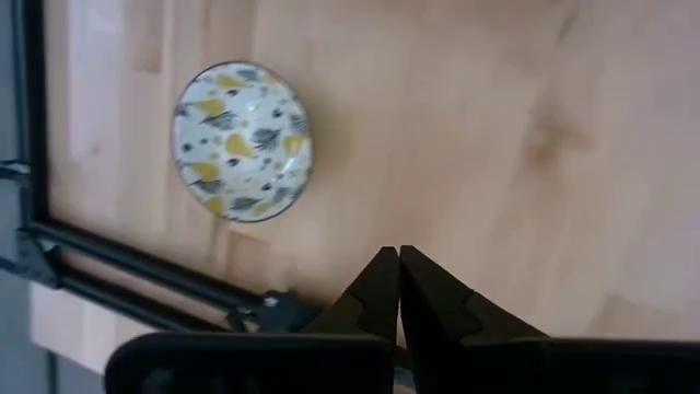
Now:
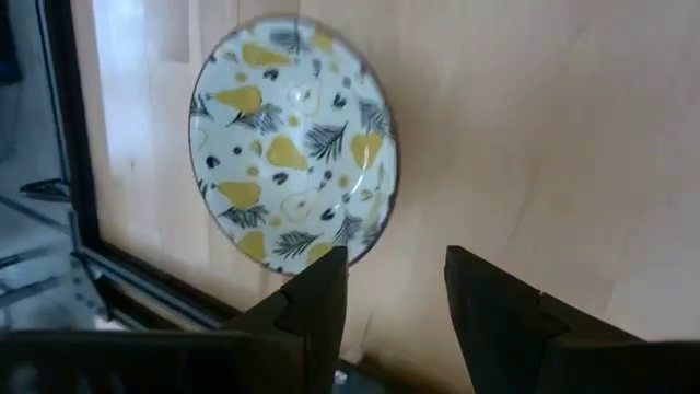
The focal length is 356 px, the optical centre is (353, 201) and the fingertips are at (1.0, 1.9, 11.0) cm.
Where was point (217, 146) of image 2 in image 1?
[191, 137]
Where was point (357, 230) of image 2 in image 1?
[285, 195]
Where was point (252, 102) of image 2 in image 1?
[217, 109]
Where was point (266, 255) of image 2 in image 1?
[225, 210]
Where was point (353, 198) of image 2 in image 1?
[284, 176]
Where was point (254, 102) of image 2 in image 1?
[219, 109]
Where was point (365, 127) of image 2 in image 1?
[293, 131]
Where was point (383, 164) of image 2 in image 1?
[304, 154]
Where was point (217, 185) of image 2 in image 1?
[190, 163]
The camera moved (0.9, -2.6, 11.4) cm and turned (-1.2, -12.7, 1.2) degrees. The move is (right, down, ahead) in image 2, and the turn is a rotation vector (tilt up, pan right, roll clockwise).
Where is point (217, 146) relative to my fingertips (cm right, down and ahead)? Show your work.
Match in image 1: (191, 137)
Lens distortion: small
Corrected for the turn = (191, 137) rotated by (1.2, 12.7, -1.2) degrees = (277, 136)
Shift in x = 277 - 217 = 60 px
Pixels from centre = 277 - 353 = -76 px
Depth = (focal length · move right - pixels from centre · move ahead) / shift = (356 · 0.9 - (-76) · 11.4) / 60 = (320.4 - (-866.4)) / 60 = 1186.8 / 60 = 19.8 cm
Right of the camera = (x - centre x) · depth / focal length = (217 - 353) · 19.8 / 356 = -7.6 cm
Down from the camera = (y - centre y) · depth / focal length = (146 - 201) · 19.8 / 356 = -3.1 cm
Offset = (right, down, depth) - fingertips = (-7.6, -3.1, 19.8) - (1.0, 1.9, 11.0) = (-8.6, -5.0, 8.8) cm
Would closing now pinch that exact spot? no
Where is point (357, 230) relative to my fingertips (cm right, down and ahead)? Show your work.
Match in image 1: (285, 195)
Lens distortion: small
Corrected for the turn = (285, 195) rotated by (1.2, 12.7, -1.2) degrees = (365, 188)
Shift in y = 188 - 230 = -42 px
Pixels from centre = 188 - 201 = -13 px
Depth = (focal length · move down - pixels from centre · move ahead) / shift = (356 · (-2.6) - (-13) · 11.4) / (-42) = (-925.6 - (-148.2)) / (-42) = -777.4 / (-42) = 18.5 cm
Right of the camera = (x - centre x) · depth / focal length = (357 - 353) · 18.5 / 356 = 0.2 cm
Down from the camera = (y - centre y) · depth / focal length = (230 - 201) · 18.5 / 356 = 1.5 cm
Offset = (right, down, depth) - fingertips = (0.2, 1.5, 18.5) - (1.0, 1.9, 11.0) = (-0.8, -0.4, 7.5) cm
Would closing now pinch that exact spot? no
